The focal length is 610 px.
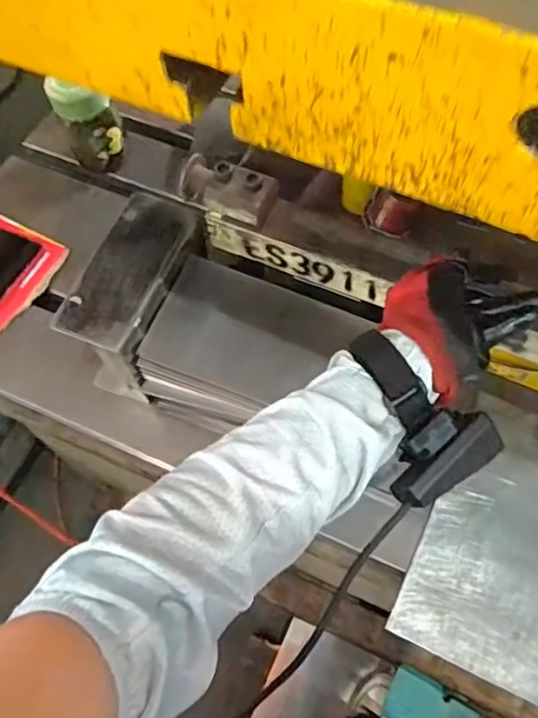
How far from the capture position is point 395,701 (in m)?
1.129

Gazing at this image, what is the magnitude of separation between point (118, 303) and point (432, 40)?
1.373 feet

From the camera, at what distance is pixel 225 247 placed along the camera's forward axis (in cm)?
63.9

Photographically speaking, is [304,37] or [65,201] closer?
[304,37]

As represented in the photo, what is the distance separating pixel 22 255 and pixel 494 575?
25.17 inches

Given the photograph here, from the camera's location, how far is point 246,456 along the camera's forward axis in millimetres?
338

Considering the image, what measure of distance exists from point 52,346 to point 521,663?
56.6 centimetres

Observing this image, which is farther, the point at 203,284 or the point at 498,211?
the point at 203,284

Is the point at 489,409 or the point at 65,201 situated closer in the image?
the point at 489,409

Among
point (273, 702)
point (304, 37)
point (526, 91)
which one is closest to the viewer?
point (526, 91)

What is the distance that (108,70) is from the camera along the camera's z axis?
0.304m

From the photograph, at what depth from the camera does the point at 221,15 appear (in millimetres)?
243

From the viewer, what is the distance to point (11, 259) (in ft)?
2.518

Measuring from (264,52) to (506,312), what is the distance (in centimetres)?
26.0

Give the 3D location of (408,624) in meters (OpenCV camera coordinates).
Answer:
(0.130, 0.242, 0.547)

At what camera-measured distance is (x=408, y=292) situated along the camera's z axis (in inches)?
15.91

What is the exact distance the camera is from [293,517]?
1.102ft

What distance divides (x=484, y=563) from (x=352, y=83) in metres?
0.474

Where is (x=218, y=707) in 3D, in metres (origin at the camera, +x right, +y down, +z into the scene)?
(-0.097, 0.723, 1.286)

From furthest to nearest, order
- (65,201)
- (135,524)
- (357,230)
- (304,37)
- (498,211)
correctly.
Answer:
(65,201) → (357,230) → (135,524) → (498,211) → (304,37)

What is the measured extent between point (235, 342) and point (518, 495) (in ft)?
1.061

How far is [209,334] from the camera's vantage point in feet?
1.979

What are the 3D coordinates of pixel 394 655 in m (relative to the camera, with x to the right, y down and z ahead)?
(0.247, 0.572, 1.159)
